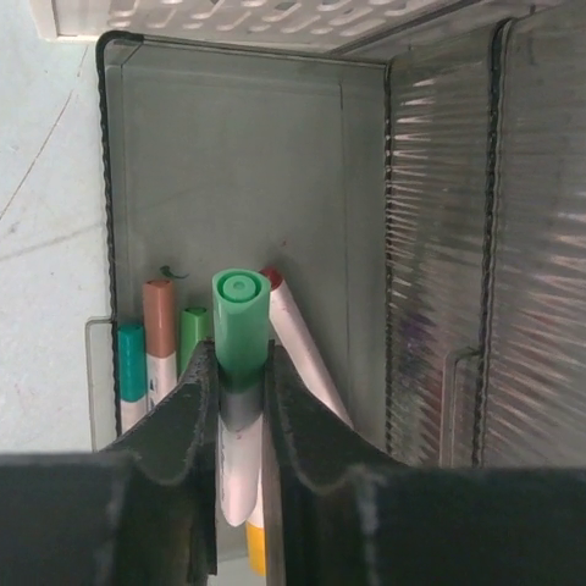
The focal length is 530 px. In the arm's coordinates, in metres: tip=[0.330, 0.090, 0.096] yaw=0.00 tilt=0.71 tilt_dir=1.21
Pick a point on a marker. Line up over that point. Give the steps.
Marker: at (156, 292)
Going straight down, the gripper lands at: (187, 288)
Error right in the image ≈ -0.016 m
Error up in the image ≈ 0.003 m
Image right, in the arm's axes = (cos(yaw), sin(yaw)) = (cos(0.00), sin(0.00)) = (1.000, 0.000)
Image up, in the arm's axes = (-sin(yaw), cos(yaw)) = (0.000, 1.000)
Move = error right · image right + error up · image up = -0.016 · (1.000, 0.000) + 0.003 · (0.000, 1.000) = (-0.016, 0.003) m
Goal = tip + move = (0.330, 0.090) + (-0.016, 0.003) = (0.314, 0.093) m
Distance to move = √((-0.016)² + 0.003²) = 0.016 m
Lined up to begin with (within 0.02 m)? 0.016 < 0.02, so yes
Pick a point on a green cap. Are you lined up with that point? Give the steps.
Green cap: at (132, 330)
Going straight down, the gripper lands at: (187, 288)
Error right in the image ≈ -0.025 m
Error up in the image ≈ -0.014 m
Image right, in the arm's axes = (cos(yaw), sin(yaw)) = (cos(0.00), sin(0.00)) = (1.000, 0.000)
Image up, in the arm's axes = (-sin(yaw), cos(yaw)) = (0.000, 1.000)
Move = error right · image right + error up · image up = -0.025 · (1.000, 0.000) + (-0.014) · (0.000, 1.000) = (-0.025, -0.014) m
Goal = tip + move = (0.330, 0.090) + (-0.025, -0.014) = (0.305, 0.076) m
Distance to move = √((-0.025)² + (-0.014)²) = 0.029 m
Lined up (within 0.02 m)? 0.029 ≥ 0.02, so no
